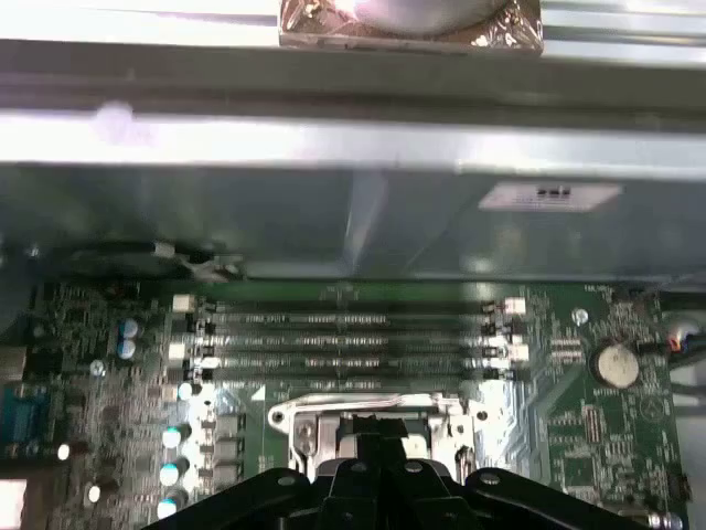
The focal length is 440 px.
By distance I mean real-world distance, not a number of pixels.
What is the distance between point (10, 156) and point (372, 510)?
0.303 ft

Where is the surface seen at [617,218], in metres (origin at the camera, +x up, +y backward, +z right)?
(0.015, -0.124, 0.076)

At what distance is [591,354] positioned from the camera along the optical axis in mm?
215

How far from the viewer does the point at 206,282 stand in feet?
0.691

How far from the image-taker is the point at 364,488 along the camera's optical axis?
4.11 inches

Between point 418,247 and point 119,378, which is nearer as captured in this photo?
point 418,247

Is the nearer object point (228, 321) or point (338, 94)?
point (338, 94)

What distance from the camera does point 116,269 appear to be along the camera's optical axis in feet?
0.635

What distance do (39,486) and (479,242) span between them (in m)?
0.193

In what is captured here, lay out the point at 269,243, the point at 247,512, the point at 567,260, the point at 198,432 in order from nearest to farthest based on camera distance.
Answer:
the point at 247,512, the point at 269,243, the point at 567,260, the point at 198,432

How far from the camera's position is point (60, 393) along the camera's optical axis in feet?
0.649

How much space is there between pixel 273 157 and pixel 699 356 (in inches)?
10.27

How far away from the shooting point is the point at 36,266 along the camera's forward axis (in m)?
0.164

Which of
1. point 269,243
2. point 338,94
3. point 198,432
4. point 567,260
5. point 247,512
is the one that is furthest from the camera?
point 198,432

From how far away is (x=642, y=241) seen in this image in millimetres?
147

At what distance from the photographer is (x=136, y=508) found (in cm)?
19.1

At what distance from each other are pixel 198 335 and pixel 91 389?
0.058 metres

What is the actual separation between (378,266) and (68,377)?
15.2 cm

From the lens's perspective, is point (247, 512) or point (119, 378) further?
point (119, 378)

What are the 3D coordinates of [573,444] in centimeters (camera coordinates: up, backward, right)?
(-8.3, -20.7, 10.6)

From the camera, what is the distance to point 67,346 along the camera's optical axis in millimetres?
202

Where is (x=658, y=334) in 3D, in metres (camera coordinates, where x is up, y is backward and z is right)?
(-0.032, -0.219, 0.155)

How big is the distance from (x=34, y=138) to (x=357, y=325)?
0.161 meters
